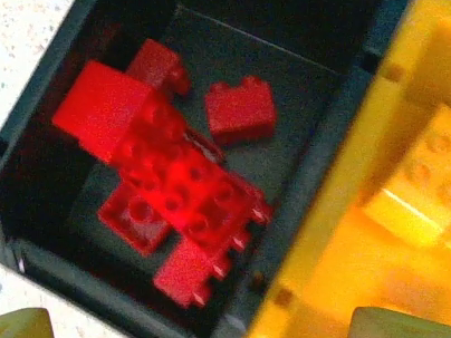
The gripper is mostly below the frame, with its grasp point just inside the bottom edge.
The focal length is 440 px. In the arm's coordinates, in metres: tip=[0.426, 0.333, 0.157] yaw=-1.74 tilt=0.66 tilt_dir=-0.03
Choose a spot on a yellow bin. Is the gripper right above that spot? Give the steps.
Yellow bin: at (337, 276)
Spot straight below the gripper: (220, 298)
Offset right in the image ≈ 0.055 m
Offset up in the image ≈ 0.004 m
Image right, in the arm's axes = (cos(yaw), sin(yaw)) = (cos(-1.74), sin(-1.74)) = (-0.168, -0.986)
Image up, in the arm's axes = (-sin(yaw), cos(yaw)) = (0.986, -0.168)
Move = offset right × image right + offset up × image up = 0.055 × (-0.168, -0.986) + 0.004 × (0.986, -0.168) = (-0.005, -0.055) m
Goal = tip + move = (0.426, 0.333) + (-0.005, -0.055) = (0.421, 0.278) m
Length of the move = √((-0.005)² + (-0.055)²) = 0.055 m
Lined up (within 0.02 m)? 0.055 ≥ 0.02, so no
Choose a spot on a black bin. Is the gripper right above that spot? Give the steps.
Black bin: at (103, 276)
Spot straight below the gripper: (220, 298)
Offset right in the image ≈ -0.057 m
Offset up in the image ≈ 0.007 m
Image right, in the arm's axes = (cos(yaw), sin(yaw)) = (cos(-1.74), sin(-1.74)) = (-0.168, -0.986)
Image up, in the arm's axes = (-sin(yaw), cos(yaw)) = (0.986, -0.168)
Move = offset right × image right + offset up × image up = -0.057 × (-0.168, -0.986) + 0.007 × (0.986, -0.168) = (0.016, 0.055) m
Goal = tip + move = (0.426, 0.333) + (0.016, 0.055) = (0.442, 0.388) m
Length of the move = √(0.016² + 0.055²) = 0.057 m
Lined up (within 0.02 m)? 0.057 ≥ 0.02, so no
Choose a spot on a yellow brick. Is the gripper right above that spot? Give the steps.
Yellow brick: at (438, 175)
Spot straight below the gripper: (220, 298)
Offset right in the image ≈ 0.091 m
Offset up in the image ≈ 0.048 m
Image right, in the arm's axes = (cos(yaw), sin(yaw)) = (cos(-1.74), sin(-1.74)) = (-0.168, -0.986)
Image up, in the arm's axes = (-sin(yaw), cos(yaw)) = (0.986, -0.168)
Move = offset right × image right + offset up × image up = 0.091 × (-0.168, -0.986) + 0.048 × (0.986, -0.168) = (0.032, -0.098) m
Goal = tip + move = (0.426, 0.333) + (0.032, -0.098) = (0.458, 0.235) m
Length of the move = √(0.032² + (-0.098)²) = 0.103 m
Lined up (within 0.02 m)? 0.103 ≥ 0.02, so no
